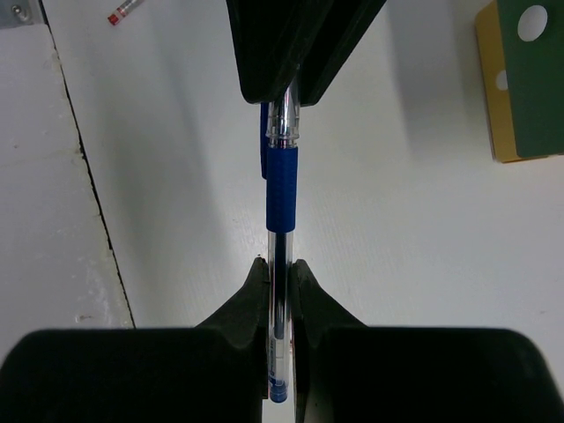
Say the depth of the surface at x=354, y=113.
39.6 cm.
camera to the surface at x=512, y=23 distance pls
25.2 cm.
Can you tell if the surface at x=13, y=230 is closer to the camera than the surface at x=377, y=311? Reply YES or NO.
YES.
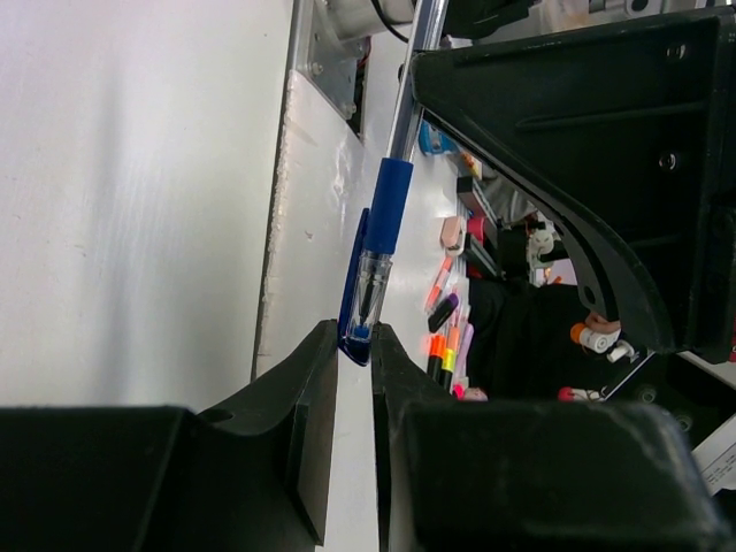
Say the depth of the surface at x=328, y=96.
39.0 cm.
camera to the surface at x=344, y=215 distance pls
41.9 cm.
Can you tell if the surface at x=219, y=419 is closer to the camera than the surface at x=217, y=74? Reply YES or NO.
YES.
